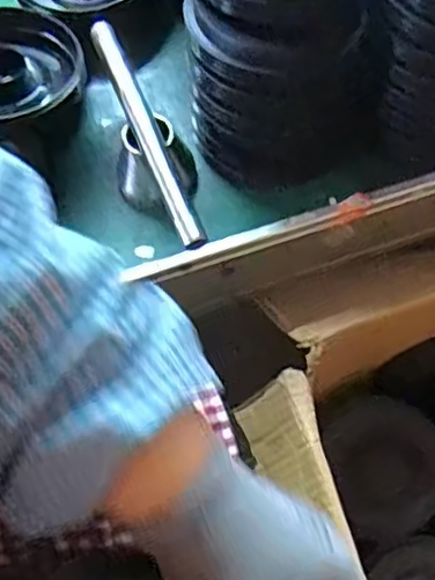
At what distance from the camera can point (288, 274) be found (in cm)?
71.0

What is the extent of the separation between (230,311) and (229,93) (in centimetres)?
23.1

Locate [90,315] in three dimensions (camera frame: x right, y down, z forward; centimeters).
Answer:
(-4.7, 1.0, 27.1)

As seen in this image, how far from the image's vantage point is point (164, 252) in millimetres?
554

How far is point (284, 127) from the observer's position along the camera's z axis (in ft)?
1.76

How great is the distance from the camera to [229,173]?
56.7 cm

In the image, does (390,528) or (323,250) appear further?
(323,250)

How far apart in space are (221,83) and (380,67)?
4.48 inches

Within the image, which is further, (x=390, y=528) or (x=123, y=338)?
(x=390, y=528)

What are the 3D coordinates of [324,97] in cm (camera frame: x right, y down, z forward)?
(7.7, -13.7, 52.0)

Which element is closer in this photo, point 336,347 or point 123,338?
point 123,338

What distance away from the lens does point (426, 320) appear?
652 mm

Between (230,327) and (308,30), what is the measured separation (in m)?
0.30

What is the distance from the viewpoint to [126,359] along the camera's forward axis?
0.898ft

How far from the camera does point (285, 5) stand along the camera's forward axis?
1.544 ft

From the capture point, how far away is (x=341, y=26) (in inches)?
18.93

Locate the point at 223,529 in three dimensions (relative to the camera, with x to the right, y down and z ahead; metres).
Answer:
(0.003, 0.098, 0.291)

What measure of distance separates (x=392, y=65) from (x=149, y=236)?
21.8cm

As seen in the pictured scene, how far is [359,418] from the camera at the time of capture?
0.65 meters

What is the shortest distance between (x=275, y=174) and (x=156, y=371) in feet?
1.04

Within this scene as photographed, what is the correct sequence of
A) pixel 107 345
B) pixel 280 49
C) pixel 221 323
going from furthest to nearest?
pixel 221 323 > pixel 280 49 > pixel 107 345

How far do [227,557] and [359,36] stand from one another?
35.5 centimetres

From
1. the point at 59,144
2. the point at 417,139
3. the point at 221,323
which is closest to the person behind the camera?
the point at 417,139
